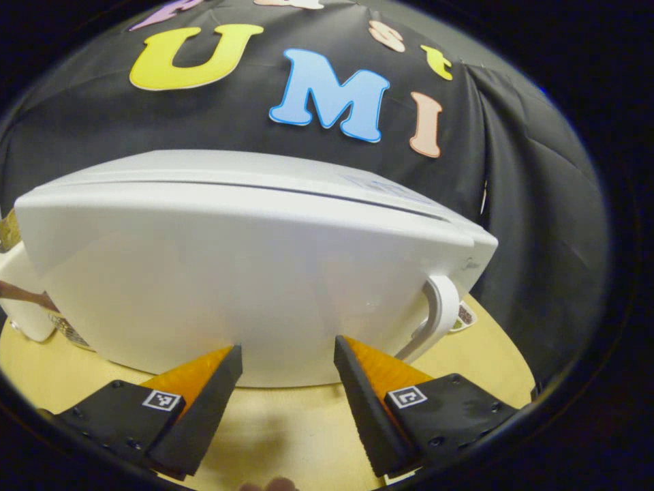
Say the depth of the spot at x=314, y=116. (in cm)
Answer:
52 centimetres or so.
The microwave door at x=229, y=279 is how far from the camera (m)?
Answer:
About 0.10 metres.
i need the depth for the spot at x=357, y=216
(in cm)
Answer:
That's 10 centimetres.
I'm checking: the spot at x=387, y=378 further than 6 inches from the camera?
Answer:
no
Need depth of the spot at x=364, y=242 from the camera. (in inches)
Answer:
About 4 inches.
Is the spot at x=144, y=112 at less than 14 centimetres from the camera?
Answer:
no
